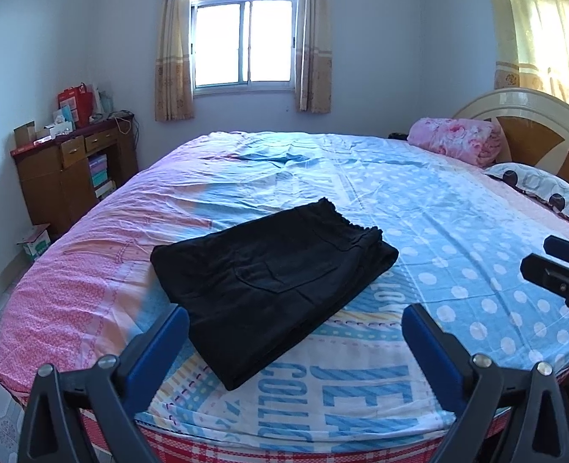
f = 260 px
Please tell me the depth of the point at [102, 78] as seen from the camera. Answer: 1.78m
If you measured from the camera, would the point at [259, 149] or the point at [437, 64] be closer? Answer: the point at [259, 149]
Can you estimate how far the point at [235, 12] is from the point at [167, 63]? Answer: 0.80m
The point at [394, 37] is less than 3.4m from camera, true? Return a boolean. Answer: true
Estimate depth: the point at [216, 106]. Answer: 2.12m
